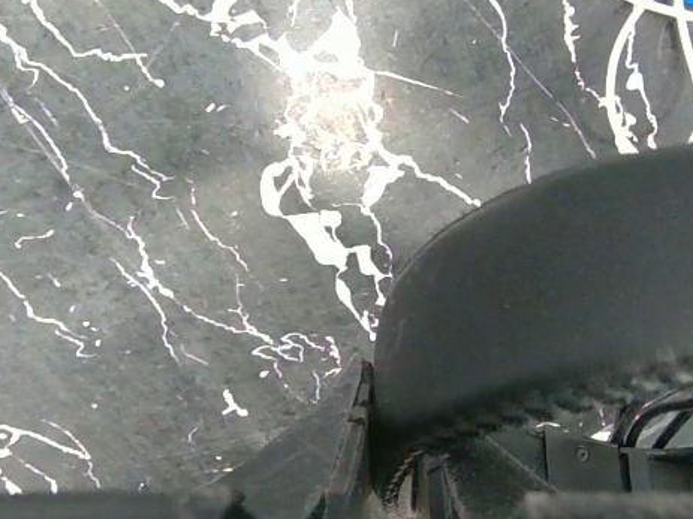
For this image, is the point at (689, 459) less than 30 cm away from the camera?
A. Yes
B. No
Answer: A
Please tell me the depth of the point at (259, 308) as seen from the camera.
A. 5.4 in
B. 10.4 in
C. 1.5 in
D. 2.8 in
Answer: B
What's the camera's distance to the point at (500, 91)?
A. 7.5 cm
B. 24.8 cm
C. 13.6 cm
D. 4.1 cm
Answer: B
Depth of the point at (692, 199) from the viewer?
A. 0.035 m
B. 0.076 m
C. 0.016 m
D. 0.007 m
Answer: B
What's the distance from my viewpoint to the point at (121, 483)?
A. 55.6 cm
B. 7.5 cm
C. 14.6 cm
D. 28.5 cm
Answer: D
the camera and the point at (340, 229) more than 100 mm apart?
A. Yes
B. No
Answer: A
